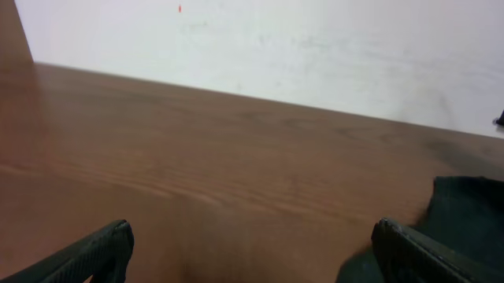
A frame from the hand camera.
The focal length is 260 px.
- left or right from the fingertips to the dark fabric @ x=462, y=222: right
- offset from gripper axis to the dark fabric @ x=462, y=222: right: 0.283 m, down: 0.177 m
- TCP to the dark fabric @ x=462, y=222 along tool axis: 0.189 m
